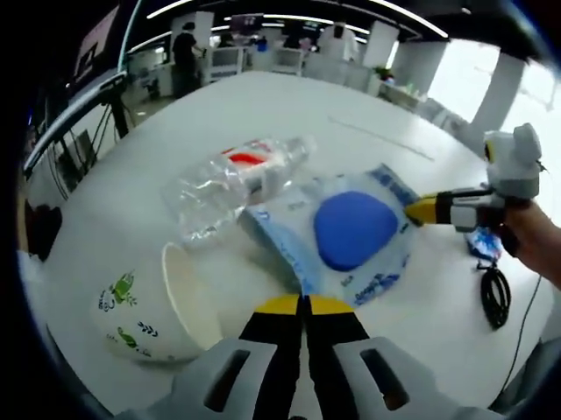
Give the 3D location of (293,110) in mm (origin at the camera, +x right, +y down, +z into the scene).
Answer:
(-13, -243, 379)

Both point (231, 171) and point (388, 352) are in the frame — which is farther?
point (231, 171)

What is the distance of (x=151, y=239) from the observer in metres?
0.141

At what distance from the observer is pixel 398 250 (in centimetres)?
17.5

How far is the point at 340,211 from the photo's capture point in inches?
7.17

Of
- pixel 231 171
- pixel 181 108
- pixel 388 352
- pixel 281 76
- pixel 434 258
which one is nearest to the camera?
pixel 388 352

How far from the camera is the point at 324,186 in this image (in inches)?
8.05

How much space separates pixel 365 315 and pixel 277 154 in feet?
0.536

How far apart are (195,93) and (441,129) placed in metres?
1.214

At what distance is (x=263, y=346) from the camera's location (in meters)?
0.060

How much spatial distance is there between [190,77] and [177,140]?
11.327 feet

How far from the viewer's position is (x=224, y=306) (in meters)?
0.123

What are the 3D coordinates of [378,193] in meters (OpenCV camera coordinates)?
(0.099, -0.028, 0.218)

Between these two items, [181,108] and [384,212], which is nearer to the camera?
[384,212]

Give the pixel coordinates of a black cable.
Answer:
[495,295]

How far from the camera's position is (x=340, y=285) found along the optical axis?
0.144 metres

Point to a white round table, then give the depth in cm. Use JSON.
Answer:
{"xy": [288, 113], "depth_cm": 36.5}

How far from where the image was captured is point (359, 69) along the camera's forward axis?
89.3 centimetres

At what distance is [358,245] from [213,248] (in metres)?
0.131
